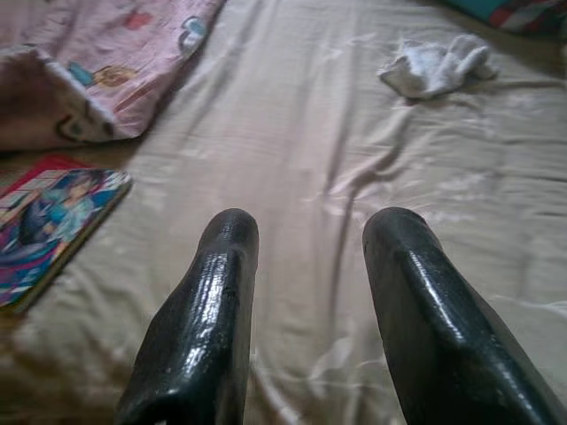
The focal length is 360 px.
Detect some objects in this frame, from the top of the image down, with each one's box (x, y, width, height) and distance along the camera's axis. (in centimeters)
1. pink patterned blanket: [0, 0, 224, 151]; 61.1 cm
2. white cloth: [378, 35, 120, 64]; 60.4 cm
3. colorful illustrated book: [0, 155, 131, 158]; 45.2 cm

